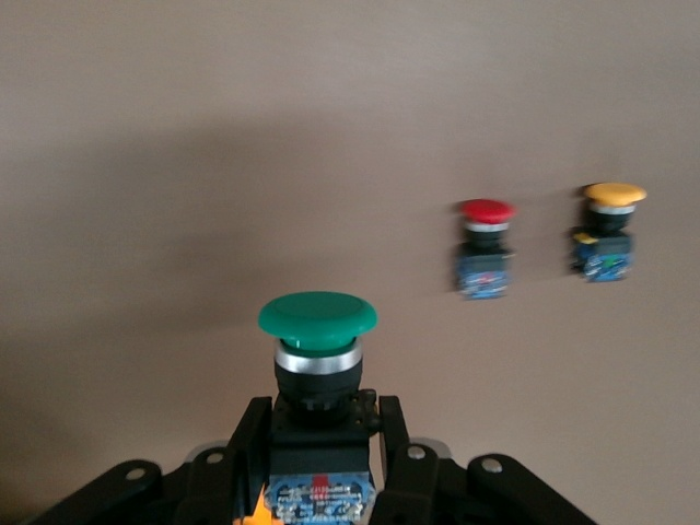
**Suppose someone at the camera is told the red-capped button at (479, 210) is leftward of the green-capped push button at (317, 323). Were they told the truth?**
no

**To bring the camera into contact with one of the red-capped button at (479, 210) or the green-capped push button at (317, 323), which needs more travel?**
the red-capped button

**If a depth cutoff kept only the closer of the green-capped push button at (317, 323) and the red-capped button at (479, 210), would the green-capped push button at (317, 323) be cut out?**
no

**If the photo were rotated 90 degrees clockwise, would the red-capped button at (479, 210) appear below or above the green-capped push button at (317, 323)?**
below

